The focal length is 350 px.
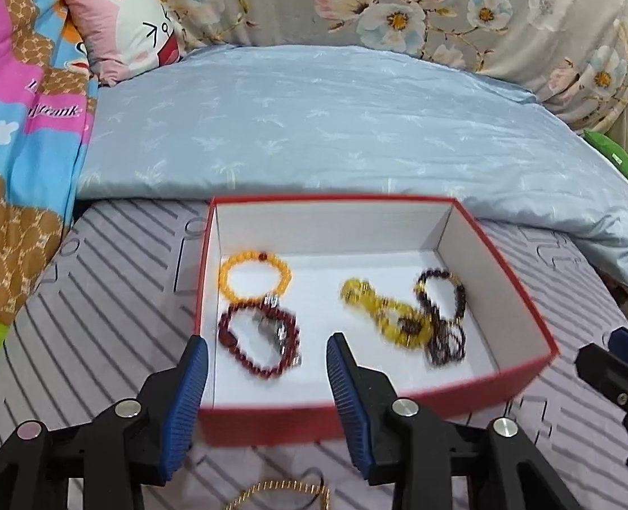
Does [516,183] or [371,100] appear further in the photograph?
[371,100]

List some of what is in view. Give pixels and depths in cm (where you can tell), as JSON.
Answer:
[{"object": "light blue quilt", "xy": [320, 121], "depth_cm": 50.3}, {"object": "red box", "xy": [274, 426], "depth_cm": 16.2}, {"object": "pink pillow", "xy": [129, 27], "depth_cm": 61.4}, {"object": "orange bead bracelet", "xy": [256, 272]}]

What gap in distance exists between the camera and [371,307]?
277mm

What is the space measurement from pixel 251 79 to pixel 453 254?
57.5 cm

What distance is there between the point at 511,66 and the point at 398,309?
3.688ft

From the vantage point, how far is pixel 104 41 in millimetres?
581

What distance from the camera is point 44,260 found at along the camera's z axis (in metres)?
0.29

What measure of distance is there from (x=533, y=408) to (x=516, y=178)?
0.36 meters

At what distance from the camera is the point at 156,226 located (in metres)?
0.33

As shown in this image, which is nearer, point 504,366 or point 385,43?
point 504,366

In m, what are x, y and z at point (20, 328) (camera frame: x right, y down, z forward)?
(-0.244, 0.065, 0.210)

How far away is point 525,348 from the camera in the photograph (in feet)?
0.71

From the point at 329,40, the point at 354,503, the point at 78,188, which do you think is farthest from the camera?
the point at 329,40

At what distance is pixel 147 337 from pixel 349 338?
0.15 meters

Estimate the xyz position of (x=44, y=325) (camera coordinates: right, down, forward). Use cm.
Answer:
(-22.0, 6.0, 21.9)

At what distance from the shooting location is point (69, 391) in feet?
0.61

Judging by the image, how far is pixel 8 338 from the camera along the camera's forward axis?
0.20 meters

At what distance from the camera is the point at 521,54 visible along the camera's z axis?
2.856ft
